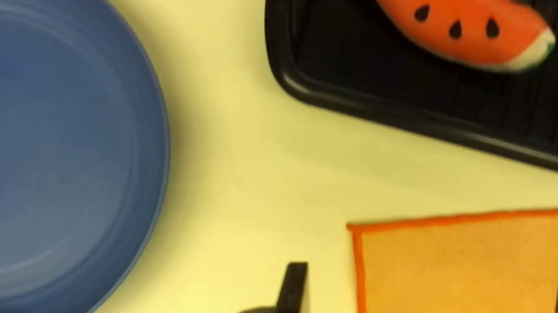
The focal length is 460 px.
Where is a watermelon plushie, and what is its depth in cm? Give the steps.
Pixel: (471, 30)
Edge pixels: (401, 32), (553, 32)
Size in the image = 553 - 401 = 152 px
Real size: about 8.5 cm
Depth = focal length * real size / size in the image = 460 * 8.5 / 152 = 25.7 cm
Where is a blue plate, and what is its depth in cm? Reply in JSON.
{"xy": [30, 137], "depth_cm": 29.6}
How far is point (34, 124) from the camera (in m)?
0.296
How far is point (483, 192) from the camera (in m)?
0.306
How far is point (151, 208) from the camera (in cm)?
27.0
